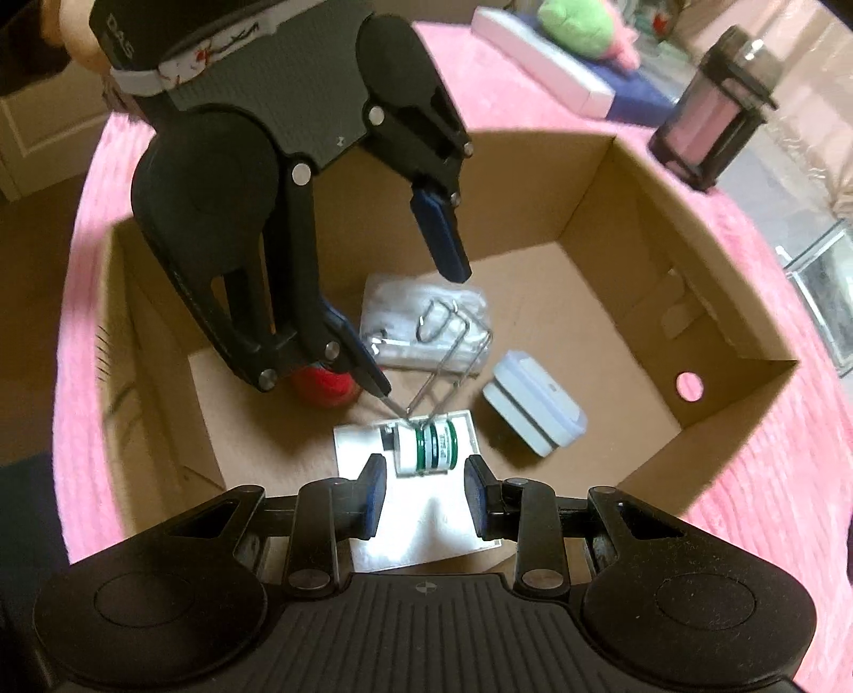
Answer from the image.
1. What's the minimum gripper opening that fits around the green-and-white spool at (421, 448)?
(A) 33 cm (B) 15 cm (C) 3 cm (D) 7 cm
(C) 3 cm
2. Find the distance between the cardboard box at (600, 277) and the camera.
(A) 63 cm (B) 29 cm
(B) 29 cm
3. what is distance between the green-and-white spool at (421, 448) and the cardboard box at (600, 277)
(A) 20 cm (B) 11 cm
(A) 20 cm
